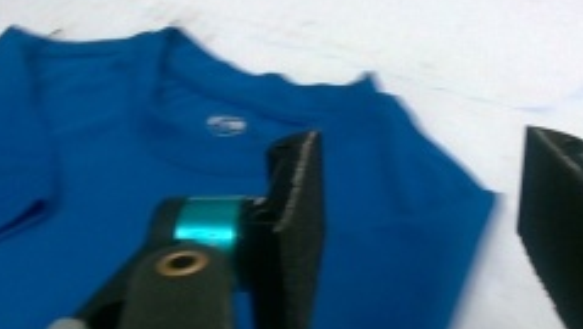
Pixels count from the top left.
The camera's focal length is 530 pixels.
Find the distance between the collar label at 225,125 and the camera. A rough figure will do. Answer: around 25 cm
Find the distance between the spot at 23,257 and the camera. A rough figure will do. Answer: around 23 cm
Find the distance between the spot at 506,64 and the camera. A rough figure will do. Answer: around 24 cm
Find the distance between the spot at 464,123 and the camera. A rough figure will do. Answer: around 22 cm
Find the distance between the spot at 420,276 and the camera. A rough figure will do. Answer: around 18 cm
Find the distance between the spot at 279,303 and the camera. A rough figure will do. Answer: around 8 cm
